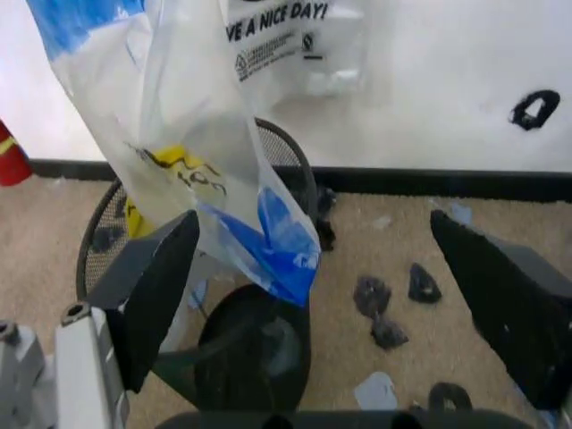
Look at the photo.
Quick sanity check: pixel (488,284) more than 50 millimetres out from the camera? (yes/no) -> Yes.
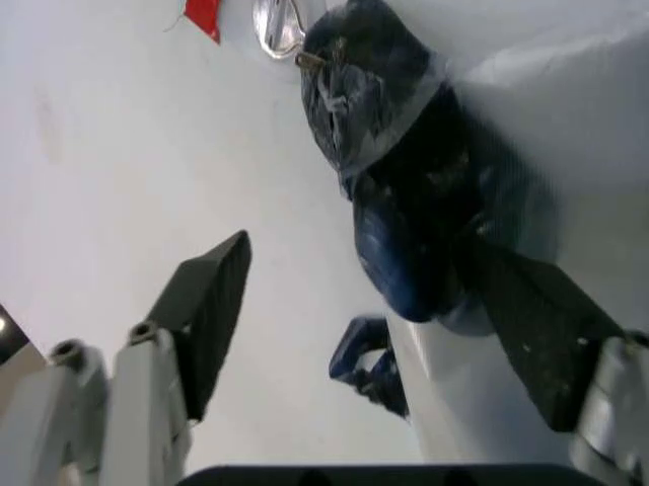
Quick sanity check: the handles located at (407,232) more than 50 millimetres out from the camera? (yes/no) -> Yes.
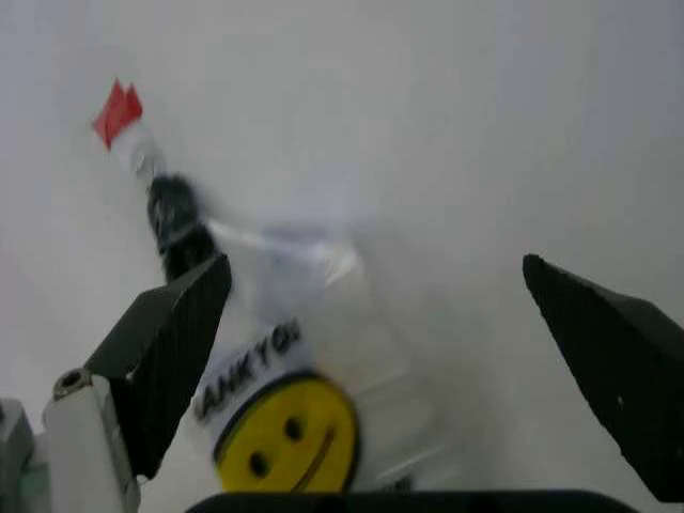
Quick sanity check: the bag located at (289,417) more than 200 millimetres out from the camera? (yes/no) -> Yes.
